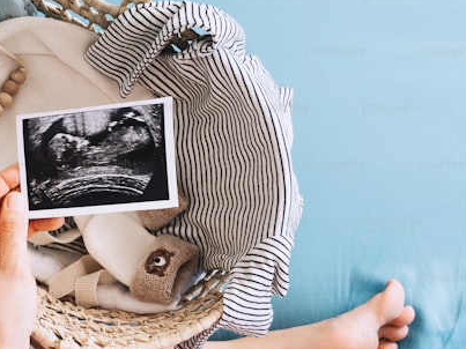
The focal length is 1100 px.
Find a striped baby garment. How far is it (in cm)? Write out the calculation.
Pixel: (217, 147)
Endpoints: (169, 1), (266, 331)
Apparent size = sqrt((266 - 169)^2 + (331 - 1)^2) = 344 px
Real size ≈ 29.3 cm
Depth = focal length * real size / apparent size = 1100 * 29.3 / 344 = 93.7 cm
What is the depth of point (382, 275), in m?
1.09
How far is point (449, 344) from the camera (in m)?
1.07
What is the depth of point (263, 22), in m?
1.14
